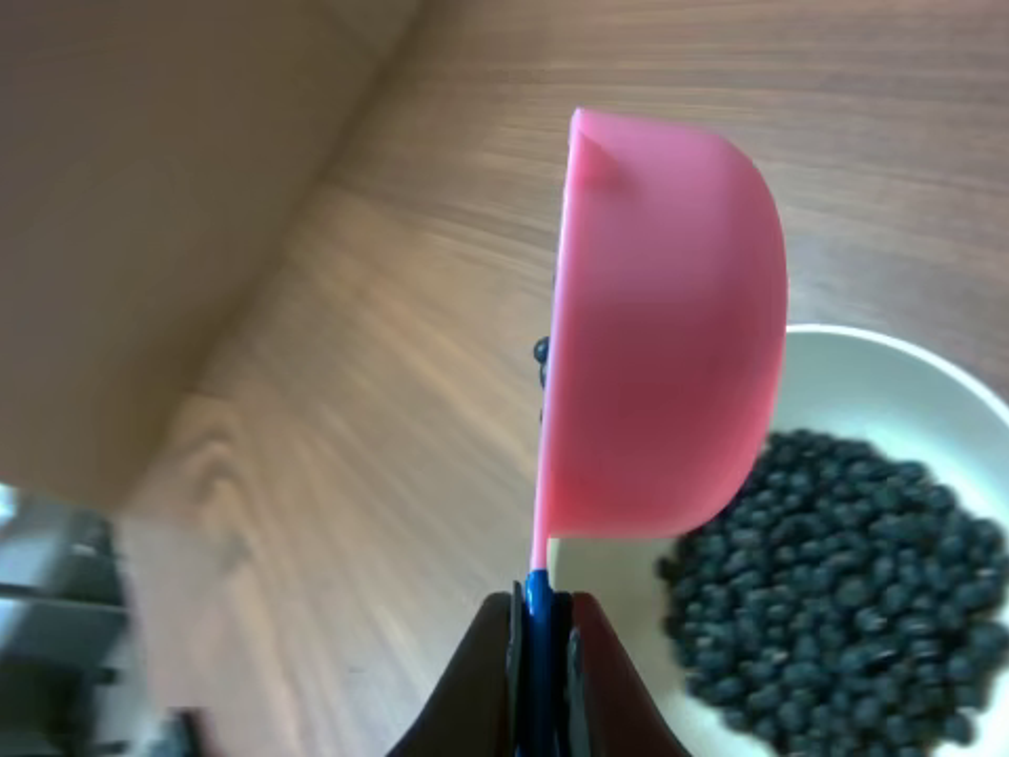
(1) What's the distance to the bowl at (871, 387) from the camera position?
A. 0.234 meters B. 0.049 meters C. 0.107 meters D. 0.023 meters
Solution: A. 0.234 meters
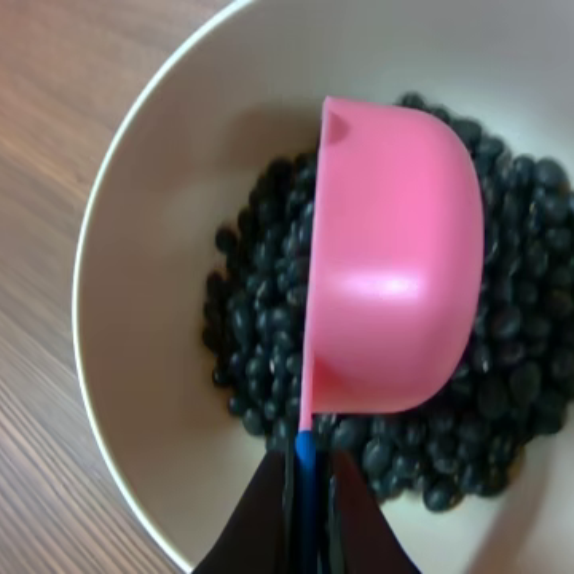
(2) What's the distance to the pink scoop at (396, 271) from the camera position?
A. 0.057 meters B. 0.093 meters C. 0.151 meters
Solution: B. 0.093 meters
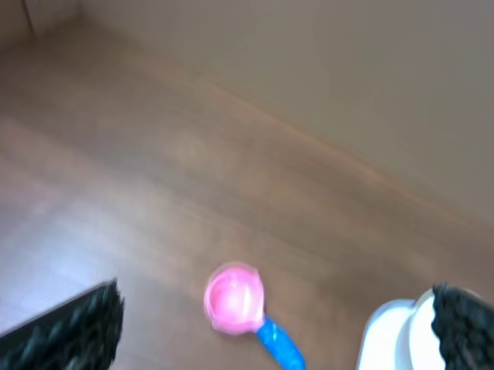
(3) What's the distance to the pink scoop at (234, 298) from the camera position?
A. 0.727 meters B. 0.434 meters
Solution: B. 0.434 meters
